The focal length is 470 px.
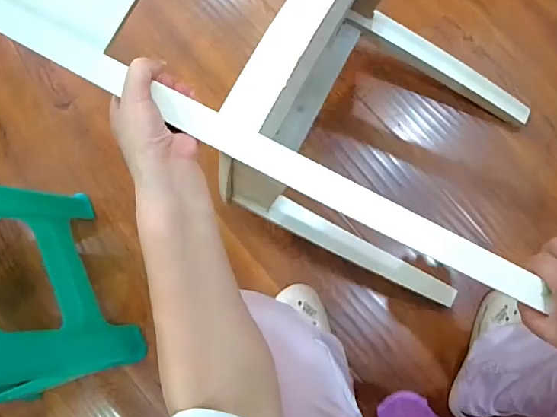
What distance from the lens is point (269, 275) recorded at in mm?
821

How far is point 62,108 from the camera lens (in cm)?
93.7

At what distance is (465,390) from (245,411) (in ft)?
1.775

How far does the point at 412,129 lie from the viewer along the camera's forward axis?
2.800ft

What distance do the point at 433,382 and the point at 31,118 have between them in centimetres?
99.4

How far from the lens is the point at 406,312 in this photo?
80.4 centimetres

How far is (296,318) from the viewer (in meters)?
0.441

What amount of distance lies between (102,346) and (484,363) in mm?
634

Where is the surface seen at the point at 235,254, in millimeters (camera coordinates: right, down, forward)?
(-78, 83, 848)

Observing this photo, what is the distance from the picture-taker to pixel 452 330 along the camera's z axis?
0.783 m

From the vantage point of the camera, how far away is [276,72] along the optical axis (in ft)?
1.296

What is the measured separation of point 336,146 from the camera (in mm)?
862

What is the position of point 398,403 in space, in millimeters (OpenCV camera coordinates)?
(210, 355, 776)

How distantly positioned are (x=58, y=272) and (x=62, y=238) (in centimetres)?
6.3

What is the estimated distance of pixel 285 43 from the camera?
398mm

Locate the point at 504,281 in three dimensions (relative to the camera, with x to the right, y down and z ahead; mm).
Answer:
(188, 64, 358)
